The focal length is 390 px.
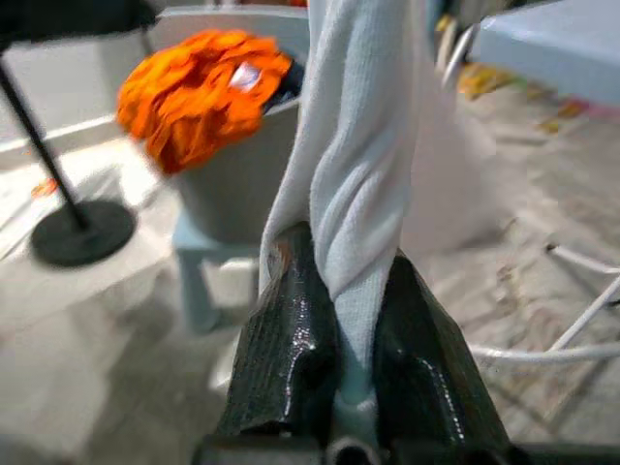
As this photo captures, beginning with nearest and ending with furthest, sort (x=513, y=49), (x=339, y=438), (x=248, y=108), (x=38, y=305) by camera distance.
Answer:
(x=339, y=438) → (x=513, y=49) → (x=248, y=108) → (x=38, y=305)

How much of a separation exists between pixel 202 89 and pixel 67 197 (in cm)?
73.6

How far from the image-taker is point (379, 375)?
2.38 inches

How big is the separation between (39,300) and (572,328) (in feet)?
4.09

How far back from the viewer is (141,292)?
1.03 m

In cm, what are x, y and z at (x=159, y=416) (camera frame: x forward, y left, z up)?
(82.4, 31.5, -39.3)

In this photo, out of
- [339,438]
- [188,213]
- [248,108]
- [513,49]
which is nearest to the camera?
[339,438]

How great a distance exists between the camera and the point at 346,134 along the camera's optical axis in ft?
0.20

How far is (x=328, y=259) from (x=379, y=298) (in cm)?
1.0

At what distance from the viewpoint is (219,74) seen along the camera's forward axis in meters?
0.60

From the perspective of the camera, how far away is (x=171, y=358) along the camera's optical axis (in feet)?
2.94

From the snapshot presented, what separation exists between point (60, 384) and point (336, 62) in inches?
40.69

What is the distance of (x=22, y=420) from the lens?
0.82 metres

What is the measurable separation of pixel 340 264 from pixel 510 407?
3.135 feet

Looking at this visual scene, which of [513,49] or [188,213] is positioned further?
[188,213]

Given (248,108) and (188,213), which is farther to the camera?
(188,213)

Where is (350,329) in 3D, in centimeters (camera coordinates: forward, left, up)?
(6.1, -0.6, -1.6)

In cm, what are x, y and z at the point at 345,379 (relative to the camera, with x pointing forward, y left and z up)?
(6.1, -0.6, -2.3)

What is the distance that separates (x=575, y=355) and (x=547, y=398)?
203mm

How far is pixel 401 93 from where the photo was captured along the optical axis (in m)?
0.06

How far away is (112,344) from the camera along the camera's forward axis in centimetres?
92.0

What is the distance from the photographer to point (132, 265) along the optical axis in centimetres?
109.6

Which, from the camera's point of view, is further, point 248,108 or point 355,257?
point 248,108
